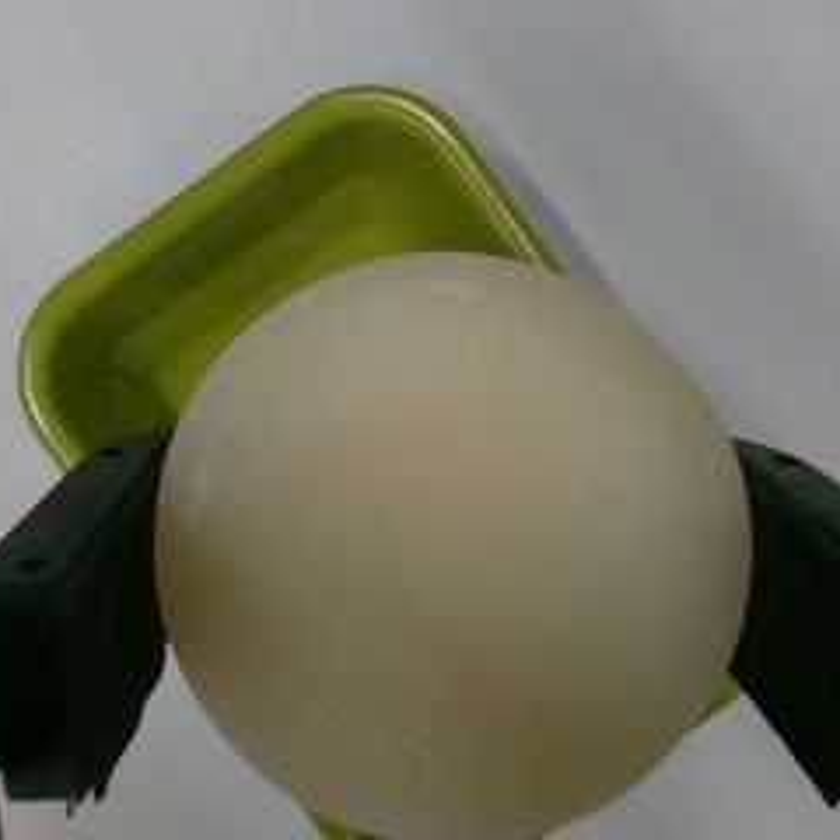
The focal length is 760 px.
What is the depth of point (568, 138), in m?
0.163
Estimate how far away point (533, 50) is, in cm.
16.3
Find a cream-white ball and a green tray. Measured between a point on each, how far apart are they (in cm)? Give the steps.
Cream-white ball: at (453, 540), depth ≈ 7.3 cm
Green tray: at (145, 330), depth ≈ 14.9 cm
Gap in the image plane ≈ 5.8 cm
Depth gap = 14.9 - 7.3 = 7.6 cm
Total distance = √(gap in the image plane² + depth gap²) = √(5.8² + 7.6²) = 9.6 cm
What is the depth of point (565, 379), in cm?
7.3
